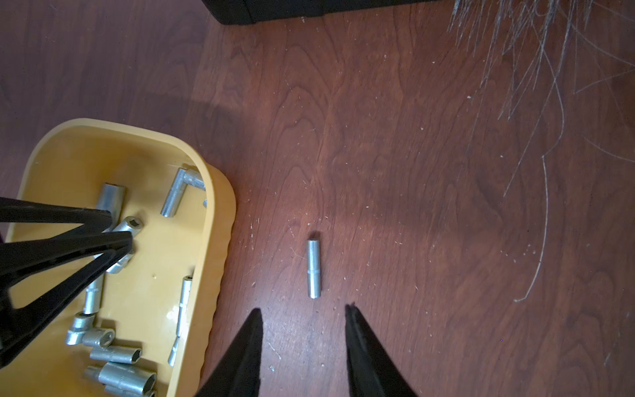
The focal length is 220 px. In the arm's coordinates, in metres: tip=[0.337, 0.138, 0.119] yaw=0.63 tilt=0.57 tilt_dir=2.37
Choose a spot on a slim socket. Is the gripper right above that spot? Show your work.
Slim socket: at (314, 268)
Going straight down, the gripper lands at: (323, 268)
Gap right in the picture ~ -0.007 m
Gap up in the picture ~ 0.002 m
Picture right, in the arm's axes = (cos(yaw), sin(yaw)) = (cos(0.63), sin(0.63)) = (0.808, 0.589)
Picture up, in the arm's axes = (-sin(yaw), cos(yaw)) = (-0.589, 0.808)
Move = gap right * picture right + gap up * picture up = -0.007 * (0.808, 0.589) + 0.002 * (-0.589, 0.808) = (-0.007, -0.003) m
Goal = tip + move = (0.337, 0.138) + (-0.007, -0.003) = (0.330, 0.135) m
Length of the move = sqrt((-0.007)**2 + (-0.003)**2) = 0.008 m
Lined up (within 0.02 m)? 0.008 < 0.02, so yes
